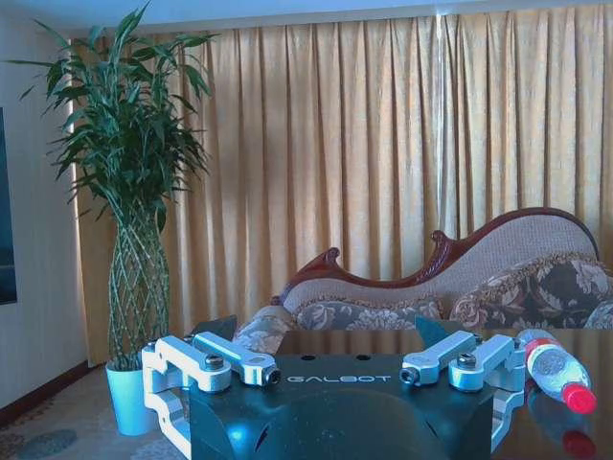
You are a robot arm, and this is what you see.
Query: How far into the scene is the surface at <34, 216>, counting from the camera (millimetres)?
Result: 2292mm
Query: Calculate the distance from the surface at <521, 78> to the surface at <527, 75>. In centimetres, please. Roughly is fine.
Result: 4cm
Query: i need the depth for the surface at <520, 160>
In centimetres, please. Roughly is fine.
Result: 249cm
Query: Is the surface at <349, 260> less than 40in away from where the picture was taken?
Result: no
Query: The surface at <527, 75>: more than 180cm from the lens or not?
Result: yes
